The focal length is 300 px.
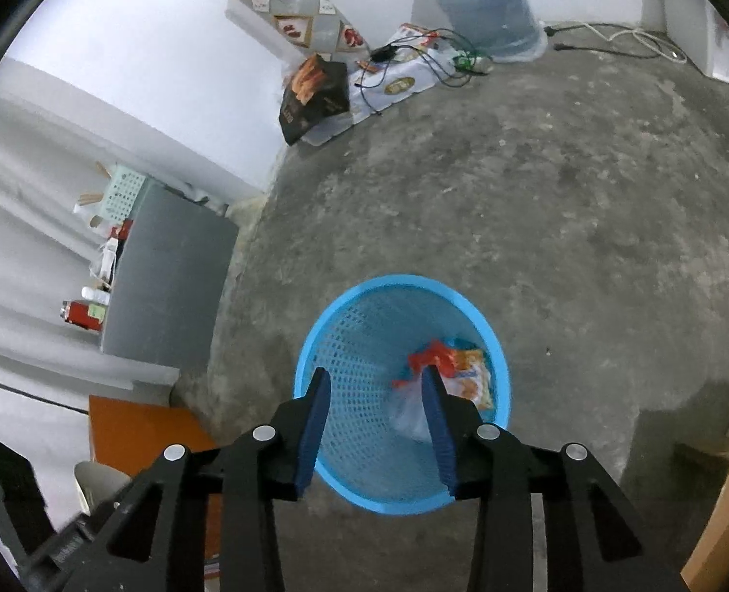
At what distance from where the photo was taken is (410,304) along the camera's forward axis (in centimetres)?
35.2

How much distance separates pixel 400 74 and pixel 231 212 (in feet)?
2.735

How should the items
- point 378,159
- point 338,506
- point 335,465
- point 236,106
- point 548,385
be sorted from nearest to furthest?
point 335,465
point 548,385
point 338,506
point 378,159
point 236,106

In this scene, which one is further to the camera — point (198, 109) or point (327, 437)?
point (198, 109)

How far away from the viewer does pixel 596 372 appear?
318mm

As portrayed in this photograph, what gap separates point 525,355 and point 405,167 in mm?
474

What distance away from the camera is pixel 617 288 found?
12.84 inches

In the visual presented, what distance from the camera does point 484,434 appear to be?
0.072m

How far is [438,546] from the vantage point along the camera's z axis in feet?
1.177

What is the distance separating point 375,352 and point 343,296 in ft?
0.400

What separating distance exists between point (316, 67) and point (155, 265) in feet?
2.441

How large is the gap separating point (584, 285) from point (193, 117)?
3.570 ft

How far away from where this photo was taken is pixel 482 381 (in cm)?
40.3

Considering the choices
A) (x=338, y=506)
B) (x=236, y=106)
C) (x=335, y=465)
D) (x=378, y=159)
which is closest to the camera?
(x=335, y=465)

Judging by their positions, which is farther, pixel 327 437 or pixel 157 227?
pixel 157 227

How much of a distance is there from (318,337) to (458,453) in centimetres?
29.8

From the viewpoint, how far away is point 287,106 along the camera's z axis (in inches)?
27.91

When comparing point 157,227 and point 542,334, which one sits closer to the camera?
point 542,334

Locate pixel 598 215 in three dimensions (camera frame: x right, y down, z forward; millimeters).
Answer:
(377, -133, 365)

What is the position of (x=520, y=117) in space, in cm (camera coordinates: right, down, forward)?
(32.7, -38.3, 49.0)

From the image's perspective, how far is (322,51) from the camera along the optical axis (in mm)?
675

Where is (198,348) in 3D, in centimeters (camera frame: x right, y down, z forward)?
(-55.8, 17.4, 88.8)

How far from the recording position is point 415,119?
665 mm
